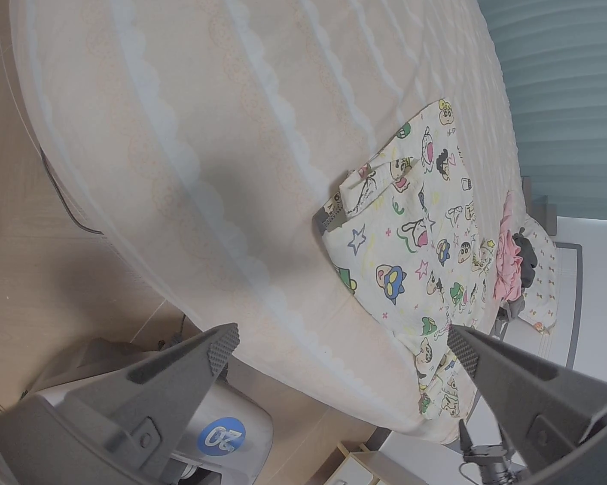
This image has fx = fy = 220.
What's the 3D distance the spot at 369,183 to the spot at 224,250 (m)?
0.117 meters
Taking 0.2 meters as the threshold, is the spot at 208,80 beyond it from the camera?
no
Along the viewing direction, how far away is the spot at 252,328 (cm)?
17.3 centimeters
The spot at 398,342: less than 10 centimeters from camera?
no
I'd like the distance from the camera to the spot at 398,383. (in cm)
29.5 centimeters
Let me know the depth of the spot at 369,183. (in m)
0.166 meters
